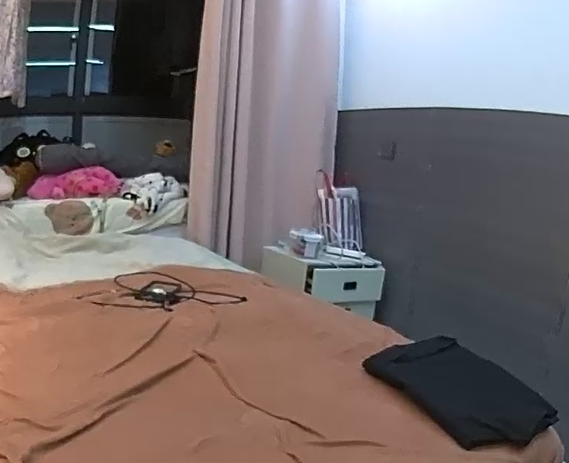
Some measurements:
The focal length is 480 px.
The distance between the lens and the orange-brown sheet at 62,423 is 50 centimetres.
The distance between the lens and pixel 191,435 is 52 centimetres.
The distance between the lens and pixel 326,315 is 105 centimetres.
The distance between the lens and pixel 91,260 is 137 centimetres.
The distance between the lens and pixel 322,40 is 212 centimetres.
The distance between the lens and pixel 89,46 is 244 centimetres.
Pixel 141,113 has a depth from the camera of 261 centimetres.
Seen from the camera, pixel 344,423 lies at a depth of 59 centimetres.
